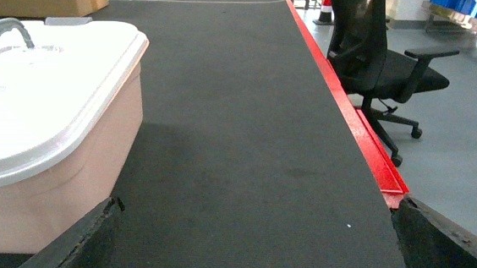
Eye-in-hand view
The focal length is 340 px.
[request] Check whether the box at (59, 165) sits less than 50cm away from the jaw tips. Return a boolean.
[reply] true
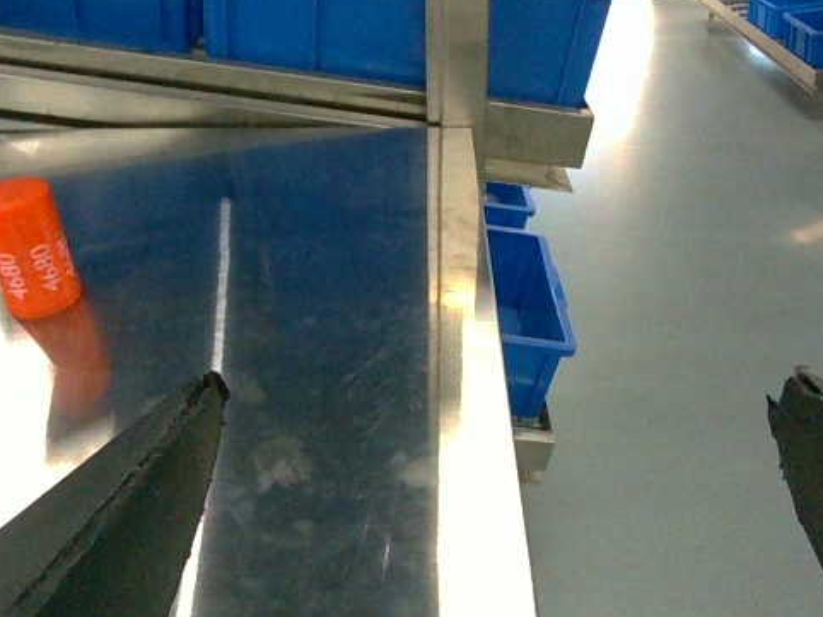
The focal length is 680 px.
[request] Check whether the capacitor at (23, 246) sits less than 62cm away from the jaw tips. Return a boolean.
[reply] true
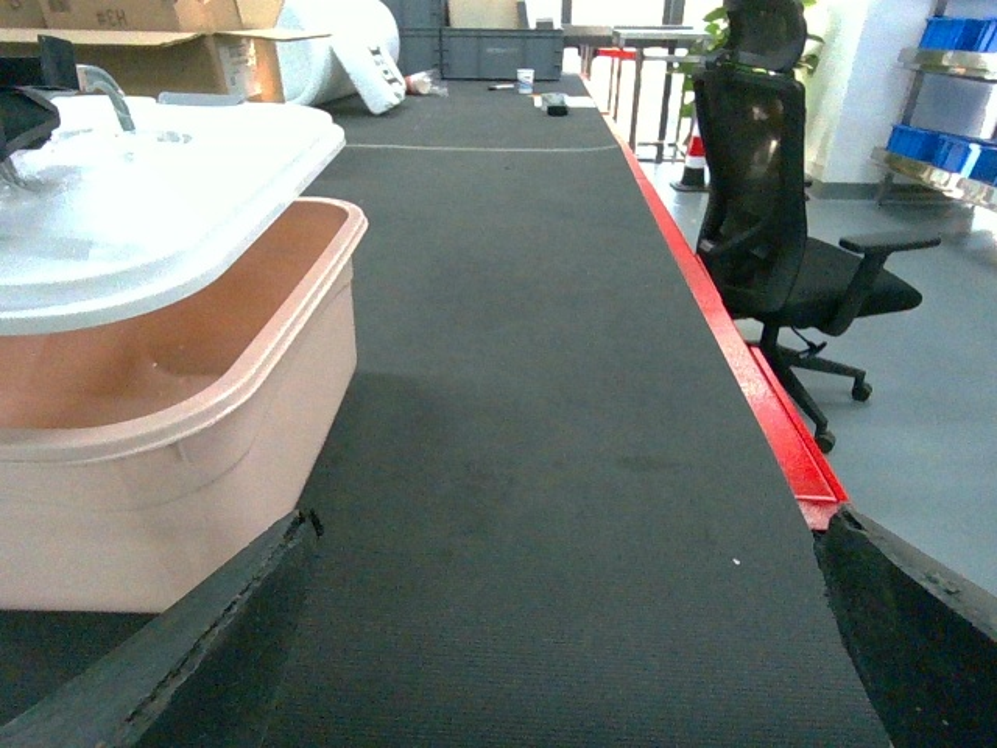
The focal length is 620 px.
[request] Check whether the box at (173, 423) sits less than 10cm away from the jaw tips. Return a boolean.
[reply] false
